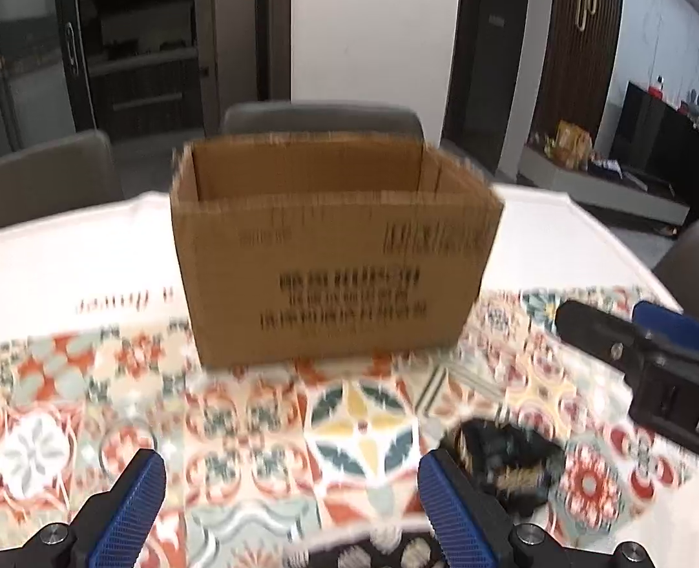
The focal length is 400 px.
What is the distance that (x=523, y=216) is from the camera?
63.5 cm

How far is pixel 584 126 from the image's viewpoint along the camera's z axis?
2381 millimetres

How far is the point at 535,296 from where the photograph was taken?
0.454 meters

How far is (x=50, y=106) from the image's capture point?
1.081 metres

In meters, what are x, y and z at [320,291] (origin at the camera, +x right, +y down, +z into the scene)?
(-0.021, 0.005, 0.281)

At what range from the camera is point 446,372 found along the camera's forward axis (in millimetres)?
343

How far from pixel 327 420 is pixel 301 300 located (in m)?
0.094

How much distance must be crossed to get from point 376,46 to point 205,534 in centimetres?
144.2

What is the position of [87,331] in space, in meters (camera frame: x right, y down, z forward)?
(-0.260, 0.040, 0.333)

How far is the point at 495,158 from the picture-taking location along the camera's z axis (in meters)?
2.937

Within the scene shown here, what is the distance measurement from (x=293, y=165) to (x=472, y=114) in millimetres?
3391

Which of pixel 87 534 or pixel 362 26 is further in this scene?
pixel 362 26

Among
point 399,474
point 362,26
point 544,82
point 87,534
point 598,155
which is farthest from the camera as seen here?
point 598,155

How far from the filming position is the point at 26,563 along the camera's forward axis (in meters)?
0.044

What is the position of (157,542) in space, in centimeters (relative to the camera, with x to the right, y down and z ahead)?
(-12.2, 16.5, 19.4)

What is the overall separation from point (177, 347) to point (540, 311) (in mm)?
396

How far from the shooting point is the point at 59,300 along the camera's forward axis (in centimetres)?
36.4

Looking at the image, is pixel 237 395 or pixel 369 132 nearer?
pixel 237 395

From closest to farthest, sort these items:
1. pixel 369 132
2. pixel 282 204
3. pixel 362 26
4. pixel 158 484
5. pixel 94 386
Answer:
pixel 158 484 → pixel 282 204 → pixel 94 386 → pixel 369 132 → pixel 362 26

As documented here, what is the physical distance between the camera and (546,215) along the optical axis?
2.154ft

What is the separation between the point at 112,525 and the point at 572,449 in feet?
1.143

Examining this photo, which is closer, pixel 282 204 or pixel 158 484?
pixel 158 484

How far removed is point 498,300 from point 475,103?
3.308m
